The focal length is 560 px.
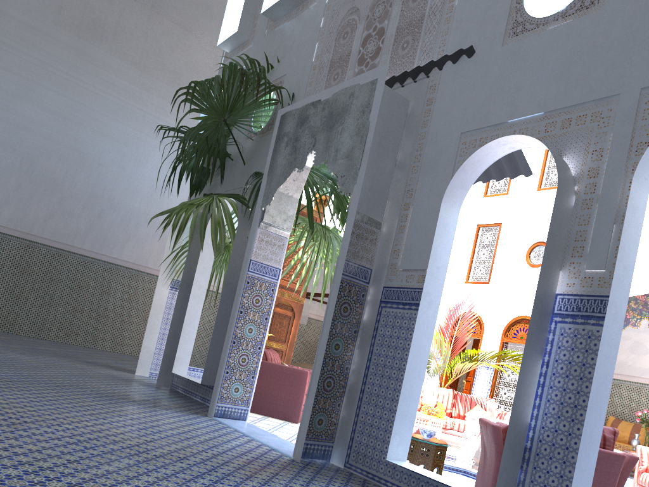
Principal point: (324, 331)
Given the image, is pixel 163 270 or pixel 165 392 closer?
pixel 165 392

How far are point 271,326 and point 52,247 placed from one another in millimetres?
3584

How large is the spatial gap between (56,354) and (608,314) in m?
5.77

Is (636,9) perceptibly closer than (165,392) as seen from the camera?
Yes

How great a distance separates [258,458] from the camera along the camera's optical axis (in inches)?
119

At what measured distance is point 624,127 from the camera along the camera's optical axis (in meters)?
2.34

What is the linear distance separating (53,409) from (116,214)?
597cm

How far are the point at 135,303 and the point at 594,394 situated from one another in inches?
304

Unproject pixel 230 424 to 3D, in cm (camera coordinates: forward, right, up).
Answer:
(392, -67, -66)

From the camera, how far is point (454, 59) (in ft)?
10.5

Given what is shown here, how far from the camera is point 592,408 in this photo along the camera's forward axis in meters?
2.10

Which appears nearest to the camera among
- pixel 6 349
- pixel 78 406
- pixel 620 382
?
pixel 78 406

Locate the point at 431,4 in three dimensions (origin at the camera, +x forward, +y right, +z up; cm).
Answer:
(353, 68, 208)

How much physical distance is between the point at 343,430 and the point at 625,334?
7369mm

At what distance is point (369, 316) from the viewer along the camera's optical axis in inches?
134

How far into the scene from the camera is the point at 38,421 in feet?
8.93

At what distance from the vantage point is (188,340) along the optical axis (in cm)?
525

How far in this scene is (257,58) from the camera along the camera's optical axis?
549 cm

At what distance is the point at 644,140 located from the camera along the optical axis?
227 centimetres

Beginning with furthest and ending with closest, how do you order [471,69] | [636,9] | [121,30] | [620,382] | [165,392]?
1. [620,382]
2. [121,30]
3. [165,392]
4. [471,69]
5. [636,9]

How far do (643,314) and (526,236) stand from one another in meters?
1.99

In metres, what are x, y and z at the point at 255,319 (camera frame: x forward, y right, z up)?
(4.22, -0.52, 0.09)

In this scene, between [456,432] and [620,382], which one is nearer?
[456,432]
